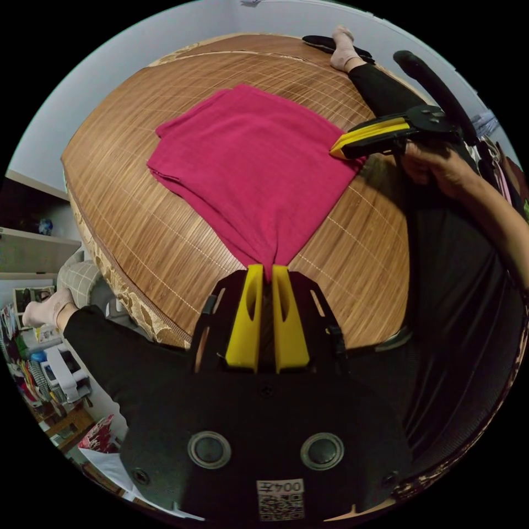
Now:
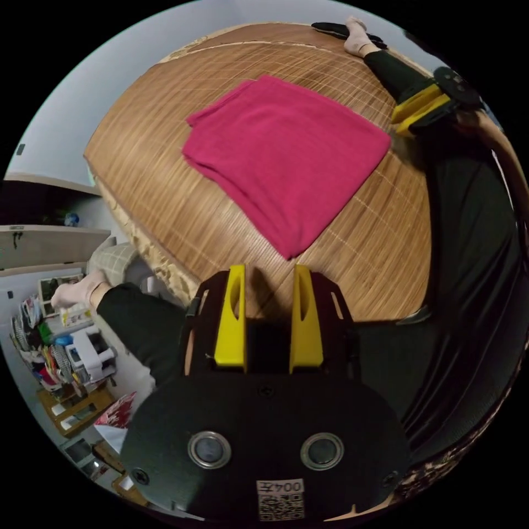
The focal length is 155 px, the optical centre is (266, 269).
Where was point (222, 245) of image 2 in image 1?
[185, 273]
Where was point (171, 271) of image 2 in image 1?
[132, 299]
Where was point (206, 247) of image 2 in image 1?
[169, 275]
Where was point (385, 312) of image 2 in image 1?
[365, 337]
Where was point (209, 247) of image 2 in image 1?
[171, 275]
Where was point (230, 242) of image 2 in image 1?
[194, 270]
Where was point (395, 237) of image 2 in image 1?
[374, 261]
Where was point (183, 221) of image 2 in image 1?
[145, 243]
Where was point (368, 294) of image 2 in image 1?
[347, 322]
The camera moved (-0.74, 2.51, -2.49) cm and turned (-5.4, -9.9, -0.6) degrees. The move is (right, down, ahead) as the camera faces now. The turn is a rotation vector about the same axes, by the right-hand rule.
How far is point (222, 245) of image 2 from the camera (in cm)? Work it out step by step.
Match in image 1: (185, 273)
Lens distortion: too large to triangulate
Depth ~ 26.4 cm
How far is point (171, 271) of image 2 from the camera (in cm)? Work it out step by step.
Match in image 1: (132, 299)
Lens distortion: too large to triangulate
Depth ~ 29.0 cm
